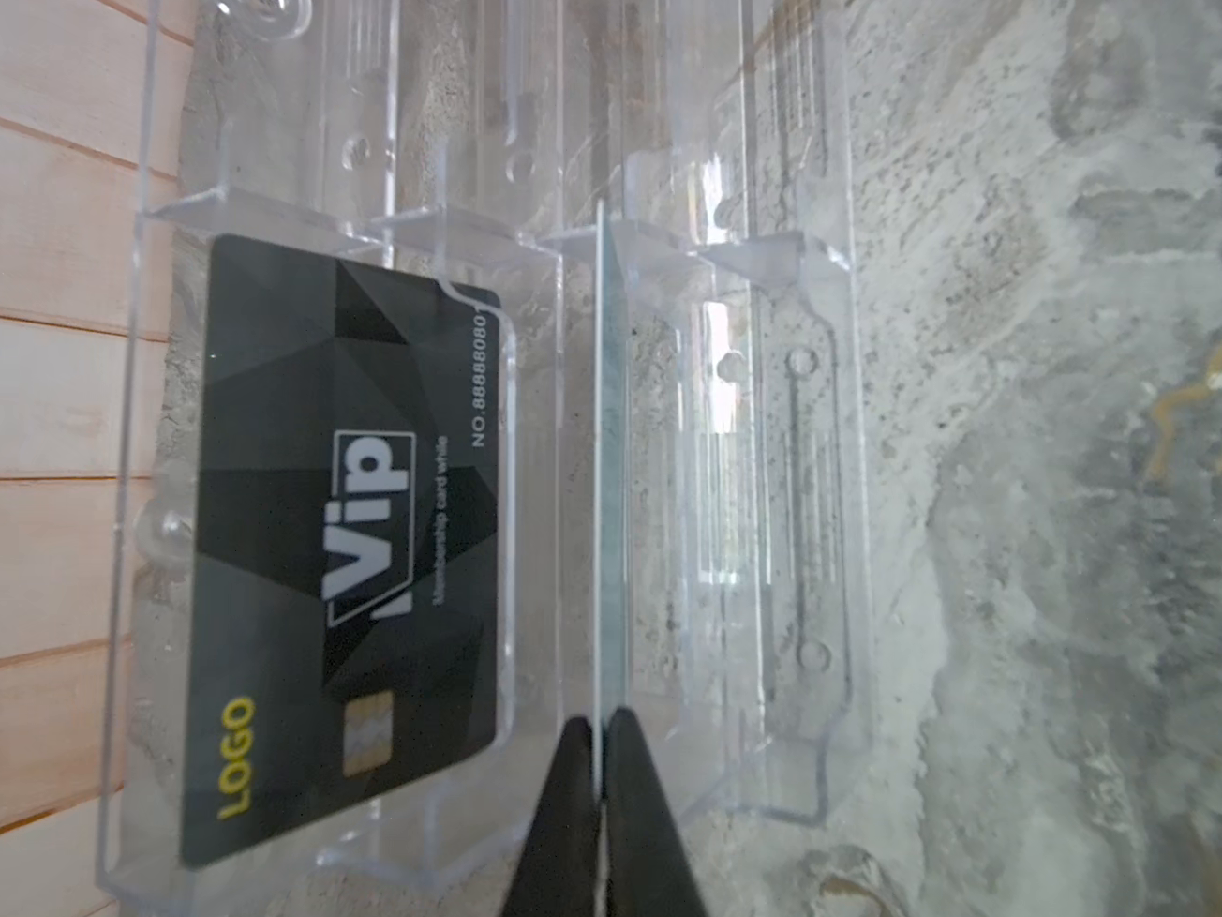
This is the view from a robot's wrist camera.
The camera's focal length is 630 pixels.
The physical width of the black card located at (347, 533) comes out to six centimetres.
